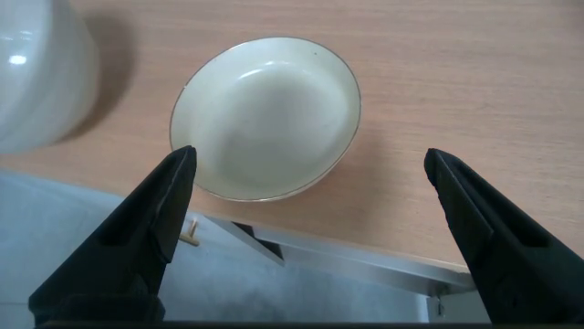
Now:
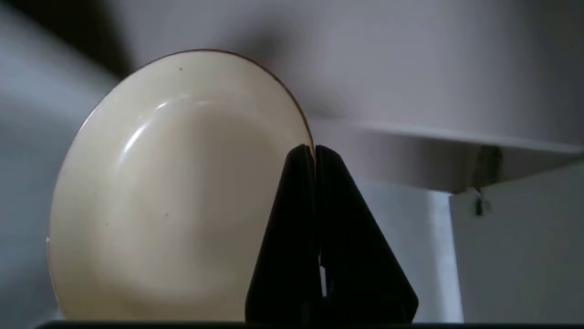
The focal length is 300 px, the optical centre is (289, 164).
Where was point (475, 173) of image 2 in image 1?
[440, 286]
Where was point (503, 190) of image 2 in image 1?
[451, 302]
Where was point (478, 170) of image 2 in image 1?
[441, 285]
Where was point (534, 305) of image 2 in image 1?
out of view
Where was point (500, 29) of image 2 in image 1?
hidden
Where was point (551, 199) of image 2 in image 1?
[467, 313]
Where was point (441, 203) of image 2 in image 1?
[426, 303]
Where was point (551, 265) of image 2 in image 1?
out of view
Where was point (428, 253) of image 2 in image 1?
out of view
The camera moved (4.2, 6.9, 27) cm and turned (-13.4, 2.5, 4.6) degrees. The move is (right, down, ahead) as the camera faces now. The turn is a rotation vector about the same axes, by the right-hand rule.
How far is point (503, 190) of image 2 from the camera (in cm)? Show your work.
In image 1: (451, 302)
Lens distortion: small
Corrected for the turn = (451, 302) rotated by (13.4, -2.5, -4.6) degrees = (431, 211)
Parallax in x = 431 - 503 = -72 px
Pixels from centre = 431 - 289 = 142 px
Depth = (focal length * move right - pixels from centre * move ahead) / parallax = (300 * 4.2 - 142 * 27) / (-72) = (1260 - 3834) / (-72) = -2574 / (-72) = 35.8 cm
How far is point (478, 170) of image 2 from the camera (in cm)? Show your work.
In image 1: (441, 285)
Lens distortion: small
Corrected for the turn = (441, 285) rotated by (13.4, -2.5, -4.6) degrees = (423, 197)
Parallax in x = 423 - 478 = -55 px
Pixels from centre = 423 - 289 = 134 px
Depth = (focal length * move right - pixels from centre * move ahead) / parallax = (300 * 4.2 - 134 * 27) / (-55) = (1260 - 3618) / (-55) = -2358 / (-55) = 42.9 cm
